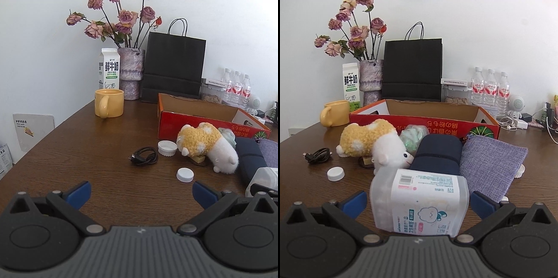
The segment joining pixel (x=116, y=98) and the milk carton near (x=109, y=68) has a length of 21.5 cm.
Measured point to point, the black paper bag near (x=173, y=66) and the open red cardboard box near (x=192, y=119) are 39.0 cm apart.
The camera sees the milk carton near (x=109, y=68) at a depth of 60.6 cm.
